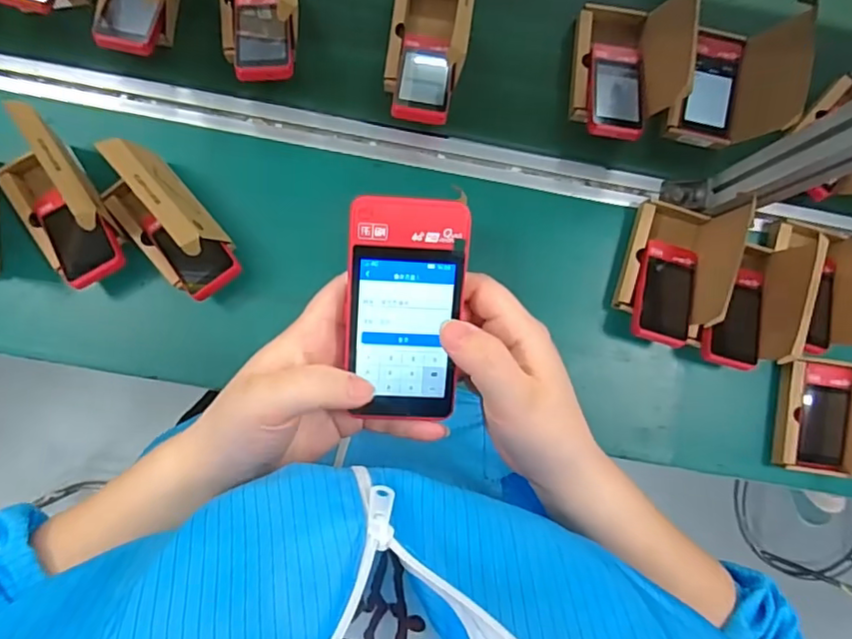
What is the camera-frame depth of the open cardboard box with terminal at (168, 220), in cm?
62.7
